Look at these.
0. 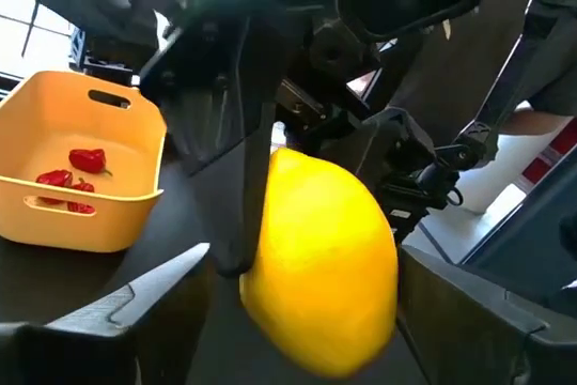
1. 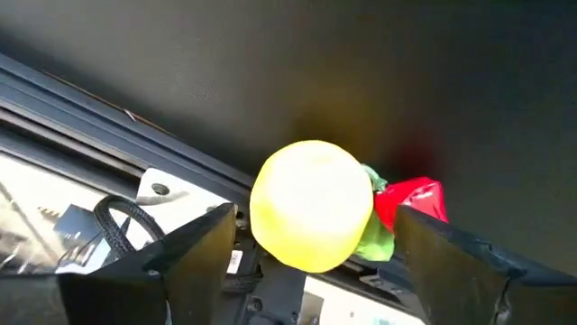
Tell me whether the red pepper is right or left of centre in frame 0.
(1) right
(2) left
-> 2
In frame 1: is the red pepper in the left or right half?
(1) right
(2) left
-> 1
